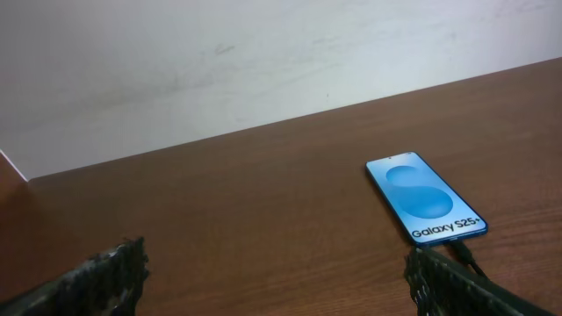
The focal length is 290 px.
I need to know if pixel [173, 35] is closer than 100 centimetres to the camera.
Yep
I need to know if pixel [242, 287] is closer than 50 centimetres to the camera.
Yep
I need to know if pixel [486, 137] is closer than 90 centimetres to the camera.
Yep
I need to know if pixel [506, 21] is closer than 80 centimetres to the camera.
Yep
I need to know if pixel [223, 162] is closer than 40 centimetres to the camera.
Nope
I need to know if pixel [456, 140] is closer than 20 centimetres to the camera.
Nope
